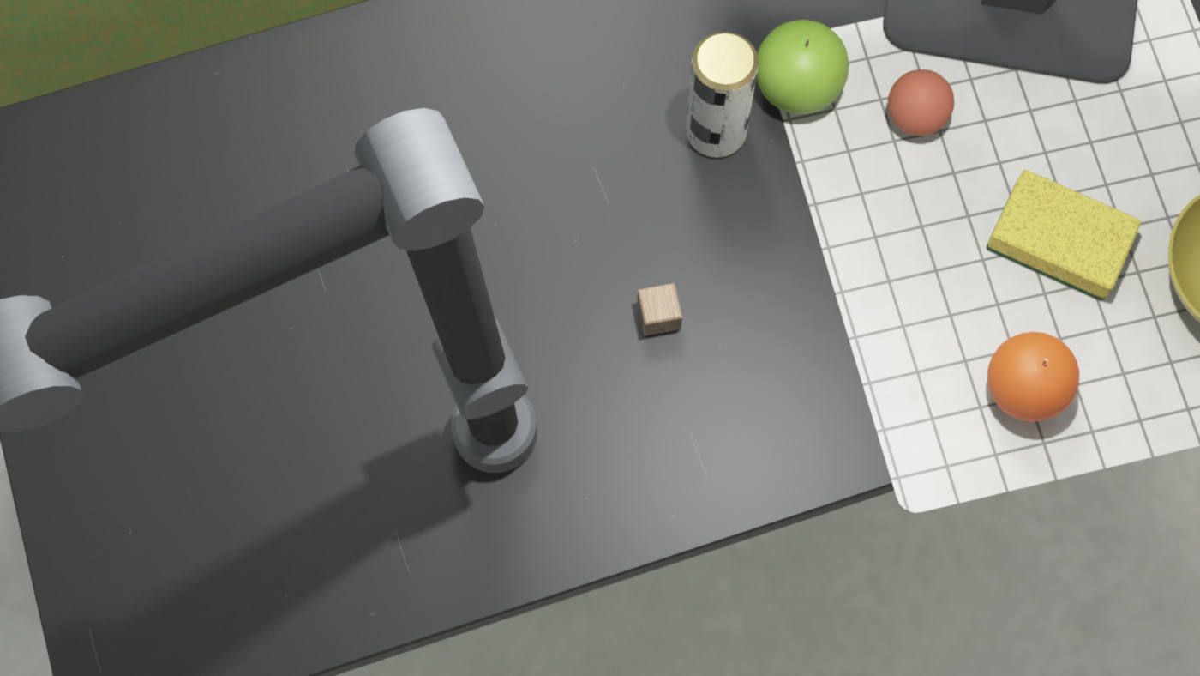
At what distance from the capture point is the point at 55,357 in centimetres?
90.9

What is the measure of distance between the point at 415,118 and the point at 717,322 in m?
0.58

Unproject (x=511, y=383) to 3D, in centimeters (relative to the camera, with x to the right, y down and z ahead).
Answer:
(-6.3, 3.2, 120.3)

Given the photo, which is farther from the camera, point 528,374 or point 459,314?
point 528,374

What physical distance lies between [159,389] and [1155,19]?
931mm

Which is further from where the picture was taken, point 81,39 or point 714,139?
point 81,39

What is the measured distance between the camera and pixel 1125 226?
141.8 cm

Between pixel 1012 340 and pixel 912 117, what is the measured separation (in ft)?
0.70

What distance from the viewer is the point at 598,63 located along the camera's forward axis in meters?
1.51

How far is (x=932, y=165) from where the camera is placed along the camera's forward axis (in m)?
1.47

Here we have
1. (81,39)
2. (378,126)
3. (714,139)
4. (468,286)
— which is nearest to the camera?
(378,126)

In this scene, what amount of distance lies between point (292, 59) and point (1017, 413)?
0.70 metres

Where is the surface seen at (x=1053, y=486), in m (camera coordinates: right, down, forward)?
(0.588, 0.193, 2.195)

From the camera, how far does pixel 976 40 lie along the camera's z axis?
1500 mm

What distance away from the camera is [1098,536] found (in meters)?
2.17

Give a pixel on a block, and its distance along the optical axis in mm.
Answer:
(659,309), 1398 mm

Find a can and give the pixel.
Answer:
(721,93)

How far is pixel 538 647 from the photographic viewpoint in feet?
7.00

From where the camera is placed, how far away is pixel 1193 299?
1.42 meters
